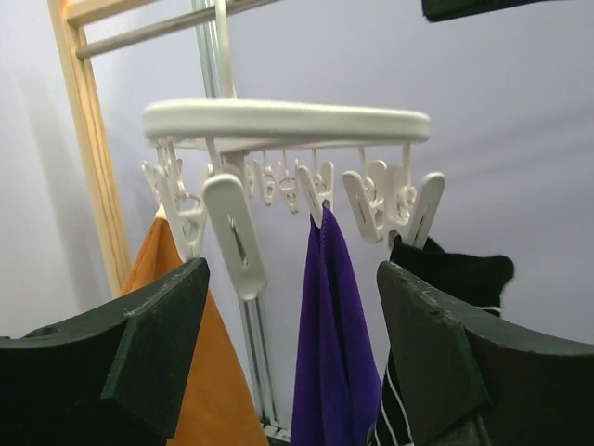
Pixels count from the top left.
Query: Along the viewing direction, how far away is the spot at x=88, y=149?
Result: 33.8 centimeters
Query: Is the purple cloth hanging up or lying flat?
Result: Hanging up
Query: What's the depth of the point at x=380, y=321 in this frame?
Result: 54.6 centimeters
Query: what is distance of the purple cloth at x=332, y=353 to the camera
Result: 27.0 centimeters
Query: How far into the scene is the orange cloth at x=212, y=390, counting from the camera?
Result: 28.7 centimeters
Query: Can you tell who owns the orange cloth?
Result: No, I can't tell from the photo
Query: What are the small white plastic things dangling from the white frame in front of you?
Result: Clothes pegs
